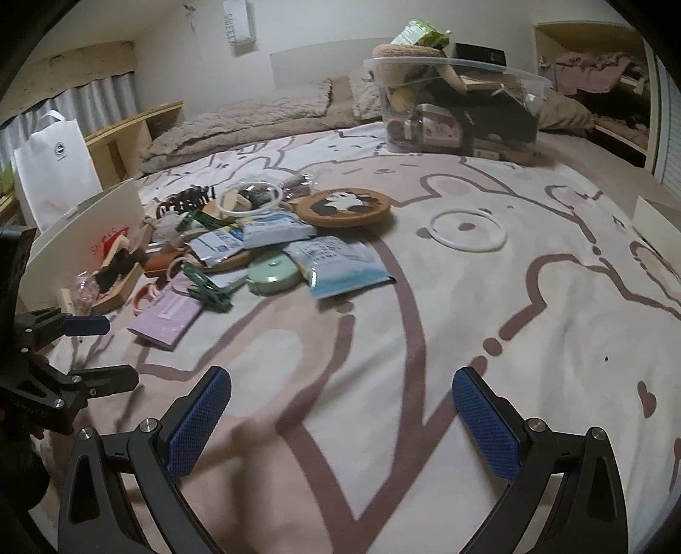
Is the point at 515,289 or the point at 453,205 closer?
the point at 515,289

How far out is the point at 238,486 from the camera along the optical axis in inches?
3.55

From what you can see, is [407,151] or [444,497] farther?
[407,151]

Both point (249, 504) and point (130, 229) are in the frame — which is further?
point (130, 229)

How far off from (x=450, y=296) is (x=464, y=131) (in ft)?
1.39

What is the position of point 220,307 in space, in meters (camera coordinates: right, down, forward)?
(-0.097, 0.011, 0.192)

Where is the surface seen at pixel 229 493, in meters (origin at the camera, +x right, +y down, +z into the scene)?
(-0.053, 0.093, 0.087)

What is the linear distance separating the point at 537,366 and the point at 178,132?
3.966 feet

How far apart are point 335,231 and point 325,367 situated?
0.14 m

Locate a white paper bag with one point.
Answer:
[55,166]

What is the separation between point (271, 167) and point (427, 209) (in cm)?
37.3

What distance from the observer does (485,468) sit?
81 millimetres

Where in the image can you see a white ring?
(468, 232)

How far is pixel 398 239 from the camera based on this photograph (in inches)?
9.17

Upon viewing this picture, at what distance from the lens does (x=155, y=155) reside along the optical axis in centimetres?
79.5

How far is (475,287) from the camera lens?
0.559ft

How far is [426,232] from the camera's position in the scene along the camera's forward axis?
23.5 cm

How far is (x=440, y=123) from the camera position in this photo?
40.5cm

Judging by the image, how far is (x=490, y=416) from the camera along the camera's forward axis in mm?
73
